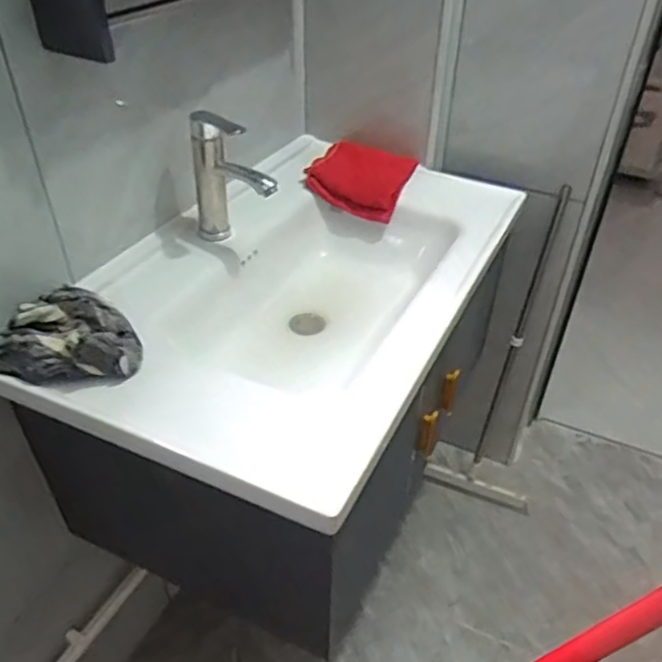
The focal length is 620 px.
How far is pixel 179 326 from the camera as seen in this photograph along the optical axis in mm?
879

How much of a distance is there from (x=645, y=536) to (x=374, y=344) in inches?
38.00

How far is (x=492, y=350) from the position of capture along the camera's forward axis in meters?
1.31

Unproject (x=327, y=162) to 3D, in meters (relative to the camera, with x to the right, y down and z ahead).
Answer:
(-0.005, -0.312, 1.168)

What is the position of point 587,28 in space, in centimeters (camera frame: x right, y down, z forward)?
(42.6, -50.1, 101.8)

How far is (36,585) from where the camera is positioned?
0.97 m

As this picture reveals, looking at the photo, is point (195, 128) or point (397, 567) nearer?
point (195, 128)

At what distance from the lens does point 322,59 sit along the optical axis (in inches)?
44.82

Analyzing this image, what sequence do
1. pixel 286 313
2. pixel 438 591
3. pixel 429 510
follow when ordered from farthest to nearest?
1. pixel 429 510
2. pixel 438 591
3. pixel 286 313

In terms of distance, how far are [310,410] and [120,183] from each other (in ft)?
1.32

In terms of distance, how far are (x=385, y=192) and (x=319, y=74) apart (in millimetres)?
255

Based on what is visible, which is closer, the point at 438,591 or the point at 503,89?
the point at 503,89

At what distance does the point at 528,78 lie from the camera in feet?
3.60

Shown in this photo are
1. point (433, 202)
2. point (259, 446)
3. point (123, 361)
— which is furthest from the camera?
point (433, 202)

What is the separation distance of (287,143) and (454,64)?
13.44 inches

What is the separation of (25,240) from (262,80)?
0.49 metres

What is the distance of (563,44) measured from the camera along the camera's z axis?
41.08 inches

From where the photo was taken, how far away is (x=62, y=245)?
83.0 centimetres

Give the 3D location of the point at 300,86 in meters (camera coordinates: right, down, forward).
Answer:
(-0.053, -0.447, 1.164)

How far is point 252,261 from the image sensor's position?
38.84 inches

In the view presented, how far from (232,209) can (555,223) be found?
62.6 cm

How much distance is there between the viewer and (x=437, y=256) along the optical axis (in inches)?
41.74

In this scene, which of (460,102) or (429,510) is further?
(429,510)
